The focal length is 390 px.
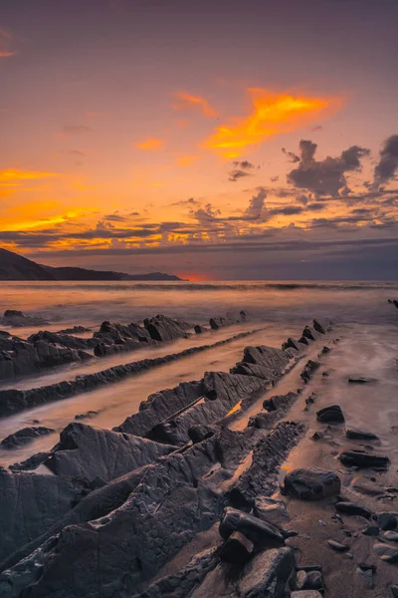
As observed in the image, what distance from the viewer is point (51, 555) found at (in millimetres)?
2740

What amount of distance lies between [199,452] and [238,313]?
2041 centimetres

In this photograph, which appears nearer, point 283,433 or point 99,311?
point 283,433

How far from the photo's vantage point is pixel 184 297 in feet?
187

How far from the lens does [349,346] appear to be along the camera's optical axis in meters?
14.4

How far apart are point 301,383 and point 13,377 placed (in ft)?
22.0

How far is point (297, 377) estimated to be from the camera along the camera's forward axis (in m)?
9.31

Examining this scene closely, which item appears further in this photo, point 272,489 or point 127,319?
point 127,319

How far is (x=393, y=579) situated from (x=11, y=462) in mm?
4132

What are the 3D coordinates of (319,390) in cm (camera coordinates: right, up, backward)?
(252, -190, -812)

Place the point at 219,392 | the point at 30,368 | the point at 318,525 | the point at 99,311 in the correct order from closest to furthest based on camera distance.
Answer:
the point at 318,525 < the point at 219,392 < the point at 30,368 < the point at 99,311

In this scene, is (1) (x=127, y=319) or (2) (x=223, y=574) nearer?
(2) (x=223, y=574)

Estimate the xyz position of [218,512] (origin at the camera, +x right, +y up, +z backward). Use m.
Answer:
(0.18, -1.99, -3.64)

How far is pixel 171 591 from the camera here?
8.86 feet

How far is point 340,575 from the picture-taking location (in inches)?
112

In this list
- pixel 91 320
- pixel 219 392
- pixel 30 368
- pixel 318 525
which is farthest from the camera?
pixel 91 320

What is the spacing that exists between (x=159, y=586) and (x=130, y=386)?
606 cm

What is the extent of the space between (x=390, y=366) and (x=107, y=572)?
9746 millimetres

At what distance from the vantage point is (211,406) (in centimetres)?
631

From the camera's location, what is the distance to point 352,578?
2811 mm

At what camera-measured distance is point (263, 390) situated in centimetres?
805

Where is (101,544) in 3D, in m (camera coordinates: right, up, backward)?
(-0.70, -1.77, -2.82)

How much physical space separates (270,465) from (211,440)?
743 mm
